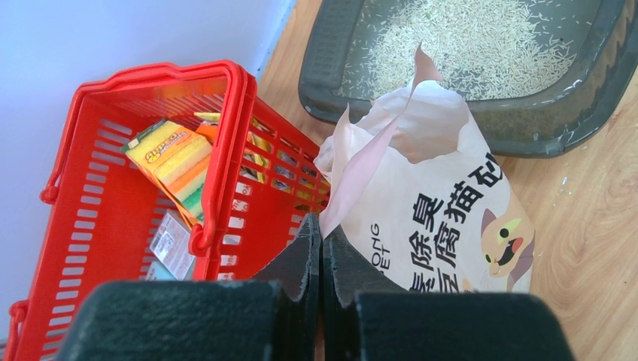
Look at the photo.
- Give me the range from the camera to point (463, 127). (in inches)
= 7.9
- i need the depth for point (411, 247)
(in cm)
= 19.3
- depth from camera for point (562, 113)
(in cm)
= 25.8
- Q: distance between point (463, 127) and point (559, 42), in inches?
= 10.1
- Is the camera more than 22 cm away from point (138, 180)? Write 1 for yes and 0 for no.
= 1
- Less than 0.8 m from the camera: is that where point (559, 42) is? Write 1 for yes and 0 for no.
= 1
